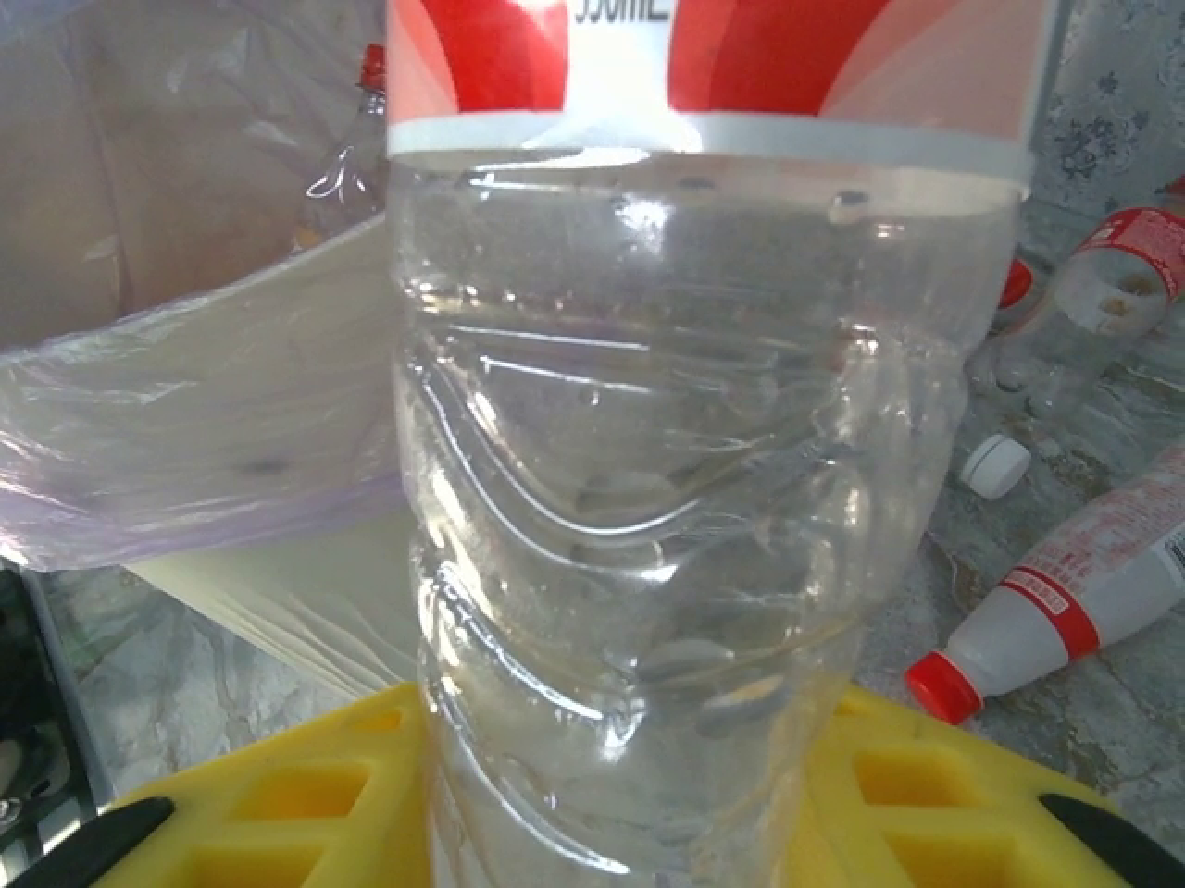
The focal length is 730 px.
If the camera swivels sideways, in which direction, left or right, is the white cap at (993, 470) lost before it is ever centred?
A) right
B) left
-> B
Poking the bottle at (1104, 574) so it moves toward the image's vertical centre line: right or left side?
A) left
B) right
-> B
